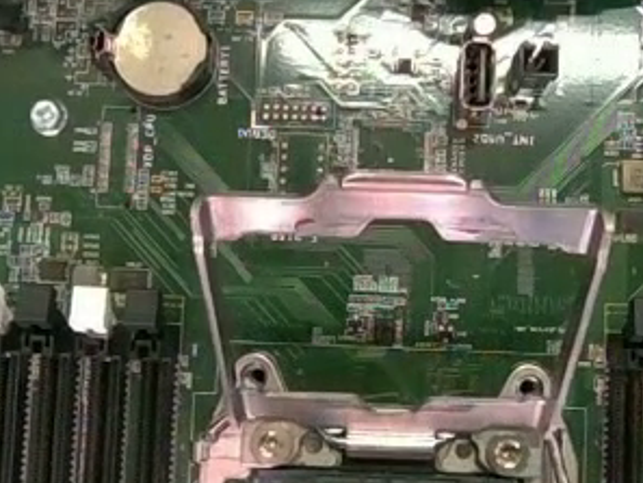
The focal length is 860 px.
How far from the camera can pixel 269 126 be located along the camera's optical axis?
0.595 feet

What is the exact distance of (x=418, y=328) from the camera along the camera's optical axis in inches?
6.89

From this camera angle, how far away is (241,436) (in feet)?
0.549

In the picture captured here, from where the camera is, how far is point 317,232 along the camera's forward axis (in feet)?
0.582

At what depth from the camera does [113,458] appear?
17.4 cm

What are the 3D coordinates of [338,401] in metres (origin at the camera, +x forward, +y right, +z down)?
(0.173, 0.004, 0.032)

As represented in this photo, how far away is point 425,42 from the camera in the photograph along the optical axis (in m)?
0.181

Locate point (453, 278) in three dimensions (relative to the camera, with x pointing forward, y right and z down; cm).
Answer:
(17.6, 2.7, 0.8)

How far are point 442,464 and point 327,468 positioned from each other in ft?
0.075

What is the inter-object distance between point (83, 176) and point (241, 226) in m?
0.035

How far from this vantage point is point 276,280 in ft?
0.584

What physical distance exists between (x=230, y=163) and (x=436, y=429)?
69 millimetres

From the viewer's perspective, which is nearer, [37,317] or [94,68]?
[37,317]

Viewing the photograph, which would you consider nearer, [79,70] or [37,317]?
[37,317]

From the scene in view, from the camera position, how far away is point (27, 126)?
18.5 cm

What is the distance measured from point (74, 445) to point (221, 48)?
87 millimetres

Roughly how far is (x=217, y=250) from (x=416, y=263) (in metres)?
0.041

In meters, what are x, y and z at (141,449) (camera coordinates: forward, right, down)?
(0.174, -0.036, 0.042)

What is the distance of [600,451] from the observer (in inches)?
6.63

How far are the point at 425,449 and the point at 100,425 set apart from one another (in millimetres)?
65
